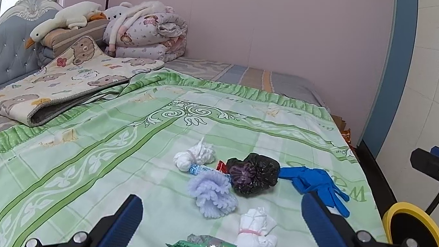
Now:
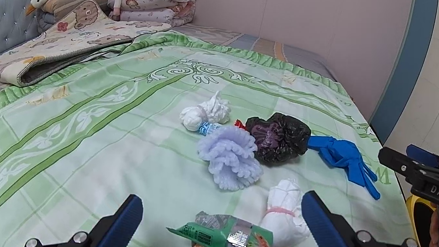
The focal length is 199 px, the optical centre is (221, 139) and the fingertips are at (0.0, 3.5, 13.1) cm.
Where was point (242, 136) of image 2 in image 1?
[219, 178]
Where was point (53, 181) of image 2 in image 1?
[76, 214]
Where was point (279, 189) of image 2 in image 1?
[247, 216]
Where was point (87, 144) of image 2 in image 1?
[100, 185]
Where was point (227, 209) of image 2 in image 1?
[210, 232]
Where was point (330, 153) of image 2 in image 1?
[301, 181]
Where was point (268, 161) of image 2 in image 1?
[244, 193]
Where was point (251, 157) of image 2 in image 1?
[227, 192]
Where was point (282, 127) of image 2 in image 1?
[254, 166]
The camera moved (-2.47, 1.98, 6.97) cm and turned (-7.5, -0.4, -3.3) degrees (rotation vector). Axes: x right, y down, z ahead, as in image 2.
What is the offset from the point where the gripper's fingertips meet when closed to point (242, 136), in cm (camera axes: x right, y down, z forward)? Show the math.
Match in image 1: (219, 178)
Lens distortion: small
Without the rotation = (219, 178) rotated by (7.5, 0.4, 3.3) degrees = (219, 151)
Parallax in x = 219 − 242 = -23 px
Pixels from centre = 219 − 221 = -2 px
Depth = (focal length × move right − pixels from centre × move ahead) ÷ parallax = (199 × (-2.47) − (-2) × 6.97) ÷ (-23) = (-491.53 − (-13.94)) ÷ (-23) = -477.59 ÷ (-23) = 20.8 cm
Right of the camera = (x − centre x) × depth ÷ focal length = (242 − 221) × 20.8 ÷ 199 = 2.2 cm
Down from the camera = (y − centre y) × depth ÷ focal length = (136 − 139) × 20.8 ÷ 199 = -0.3 cm
From the fingertips = (right, down, depth) − fingertips = (2.2, -0.3, 20.8) − (0.0, 3.5, 13.1) = (2.2, -3.8, 7.7) cm
Between the fingers? no
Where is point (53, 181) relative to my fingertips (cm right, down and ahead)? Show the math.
Match in image 1: (76, 214)
Lens distortion: too large to triangulate
Depth ≈ 16.3 cm
Right of the camera ≈ -19.4 cm
Down from the camera ≈ 4.8 cm
From the fingertips = (right, down, depth) − fingertips = (-19.4, 4.8, 16.3) − (0.0, 3.5, 13.1) = (-19.4, 1.3, 3.2) cm
Between the fingers? no
